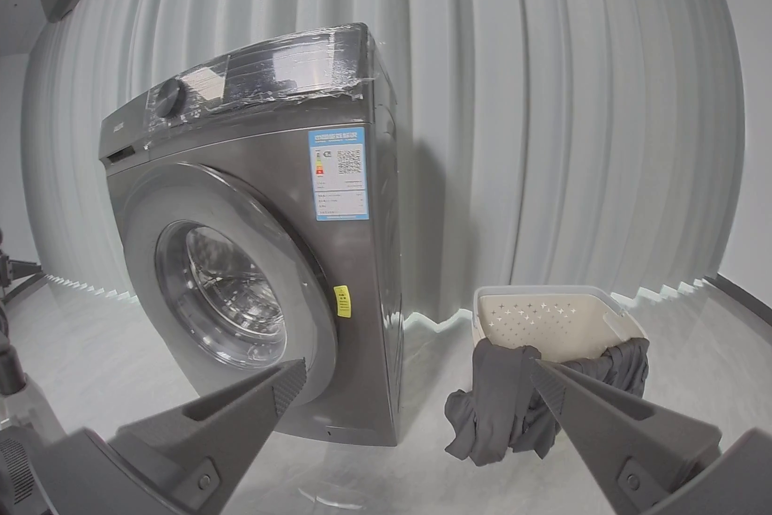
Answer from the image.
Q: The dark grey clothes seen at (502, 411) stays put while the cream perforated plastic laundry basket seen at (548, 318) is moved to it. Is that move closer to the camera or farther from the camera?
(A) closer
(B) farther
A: (A)
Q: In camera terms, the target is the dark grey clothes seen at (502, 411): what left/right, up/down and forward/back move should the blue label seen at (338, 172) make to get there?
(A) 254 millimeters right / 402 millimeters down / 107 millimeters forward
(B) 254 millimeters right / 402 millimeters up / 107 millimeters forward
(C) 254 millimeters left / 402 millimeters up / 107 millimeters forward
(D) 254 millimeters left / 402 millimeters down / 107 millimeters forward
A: (A)
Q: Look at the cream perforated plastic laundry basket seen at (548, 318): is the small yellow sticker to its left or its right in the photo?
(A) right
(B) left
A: (B)
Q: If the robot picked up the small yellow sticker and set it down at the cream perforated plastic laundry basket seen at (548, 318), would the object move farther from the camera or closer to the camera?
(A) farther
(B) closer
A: (A)
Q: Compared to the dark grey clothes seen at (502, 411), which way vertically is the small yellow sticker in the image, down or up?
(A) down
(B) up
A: (B)
